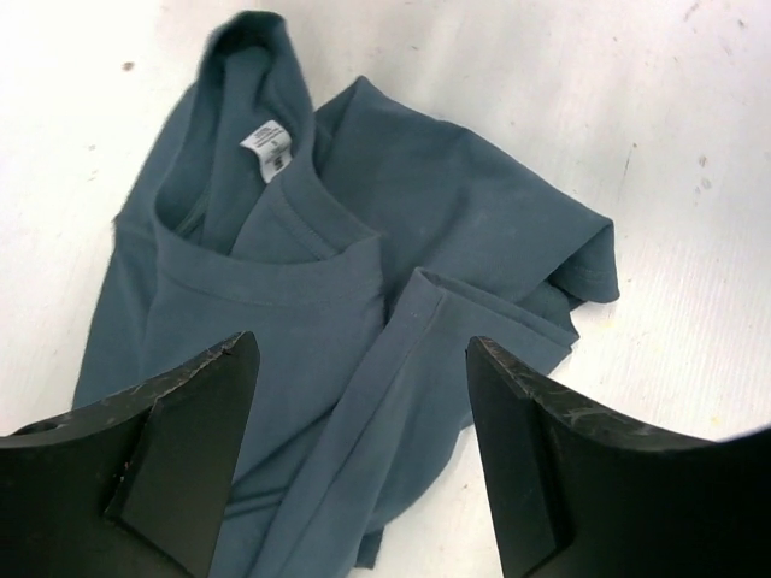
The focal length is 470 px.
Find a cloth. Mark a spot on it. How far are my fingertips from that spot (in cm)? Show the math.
Where the fingertips would meet: at (359, 347), depth ≈ 14.9 cm
Cloth: at (374, 241), depth ≈ 24.9 cm
Ahead = object depth − fingertip depth = 24.9 − 14.9 = 10.0 cm
Right of the fingertips ≈ 0.4 cm
Down from the fingertips ≈ -4.4 cm
Straight-line distance = √(ahead² + right² + down²) = √(10.0² + 0.4² + (-4.4)²) = 10.9 cm
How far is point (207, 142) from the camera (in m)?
0.27
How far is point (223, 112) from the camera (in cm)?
26.4
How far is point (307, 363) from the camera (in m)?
0.24
